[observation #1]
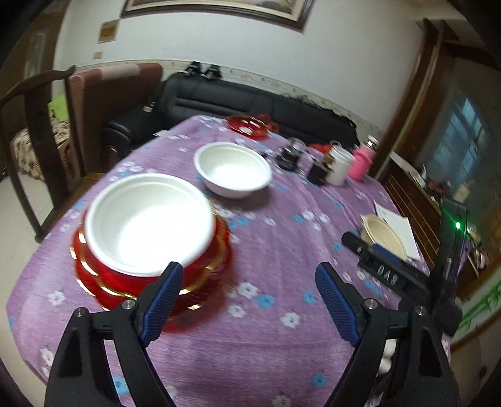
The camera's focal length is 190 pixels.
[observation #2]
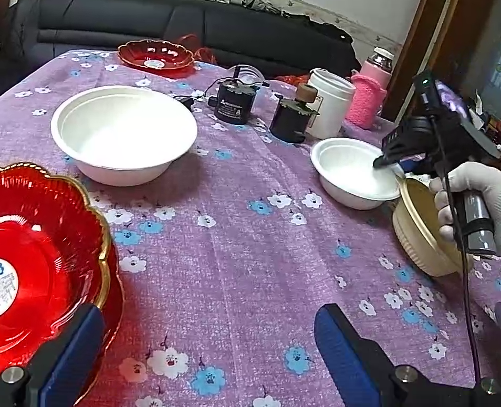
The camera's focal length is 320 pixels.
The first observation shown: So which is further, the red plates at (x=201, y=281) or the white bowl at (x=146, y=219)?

Looking at the red plates at (x=201, y=281) and the white bowl at (x=146, y=219), the one further back is the white bowl.

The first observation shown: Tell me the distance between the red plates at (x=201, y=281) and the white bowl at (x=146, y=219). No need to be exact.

The direct distance between the red plates at (x=201, y=281) and the white bowl at (x=146, y=219) works out to 108 millimetres.

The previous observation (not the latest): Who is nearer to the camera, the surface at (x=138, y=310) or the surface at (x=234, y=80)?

Weighing the surface at (x=138, y=310) against the surface at (x=234, y=80) for camera distance, the nearer is the surface at (x=138, y=310).

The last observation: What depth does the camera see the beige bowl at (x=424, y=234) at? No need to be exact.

Relative to the camera, the beige bowl at (x=424, y=234) sits at a depth of 316 millimetres.

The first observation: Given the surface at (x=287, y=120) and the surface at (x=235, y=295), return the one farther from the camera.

For the surface at (x=287, y=120) versus the surface at (x=235, y=295), the deeper object is the surface at (x=287, y=120).

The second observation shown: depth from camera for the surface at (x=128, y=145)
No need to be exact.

The depth at the surface at (x=128, y=145) is 349 millimetres.

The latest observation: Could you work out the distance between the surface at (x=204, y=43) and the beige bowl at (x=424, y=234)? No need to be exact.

Measured point to point, the surface at (x=204, y=43) and the beige bowl at (x=424, y=234) are 1366 millimetres apart.

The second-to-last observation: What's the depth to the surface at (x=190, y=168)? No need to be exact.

The surface at (x=190, y=168) is at a depth of 403 millimetres.

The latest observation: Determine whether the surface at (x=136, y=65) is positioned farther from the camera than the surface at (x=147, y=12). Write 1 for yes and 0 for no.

0

